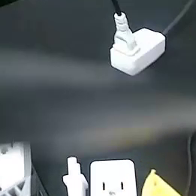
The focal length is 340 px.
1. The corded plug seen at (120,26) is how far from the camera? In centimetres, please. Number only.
29.6
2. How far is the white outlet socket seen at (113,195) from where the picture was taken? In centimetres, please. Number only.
22.0
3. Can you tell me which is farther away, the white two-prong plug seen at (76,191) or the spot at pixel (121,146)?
spot at pixel (121,146)
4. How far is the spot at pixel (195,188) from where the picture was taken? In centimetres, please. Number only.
24.2
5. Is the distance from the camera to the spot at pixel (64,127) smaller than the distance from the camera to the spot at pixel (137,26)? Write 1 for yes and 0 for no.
1
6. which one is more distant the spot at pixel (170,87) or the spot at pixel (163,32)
spot at pixel (163,32)
